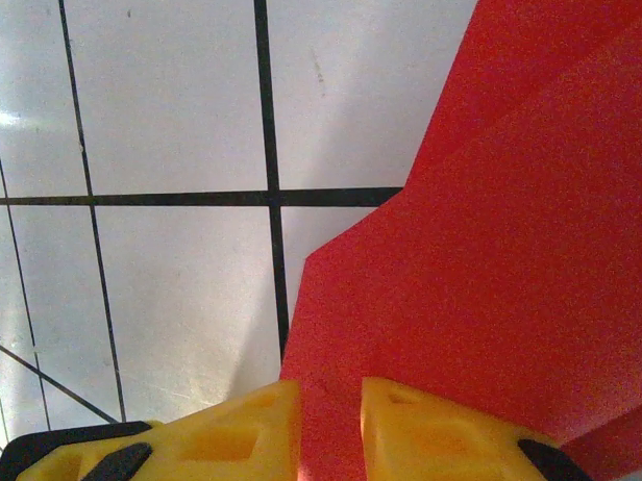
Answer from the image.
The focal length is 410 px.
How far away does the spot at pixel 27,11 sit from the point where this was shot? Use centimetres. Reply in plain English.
16.8 cm.
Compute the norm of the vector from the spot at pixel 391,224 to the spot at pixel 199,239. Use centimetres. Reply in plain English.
My estimate is 6.8 cm.
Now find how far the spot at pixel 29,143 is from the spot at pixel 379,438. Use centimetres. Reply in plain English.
Roughly 20.6 cm in a straight line.
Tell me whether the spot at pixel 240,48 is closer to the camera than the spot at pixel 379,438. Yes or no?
No
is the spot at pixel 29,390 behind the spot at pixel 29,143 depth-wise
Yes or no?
Yes
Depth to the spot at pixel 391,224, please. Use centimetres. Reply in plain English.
Looks like 7.5 cm.
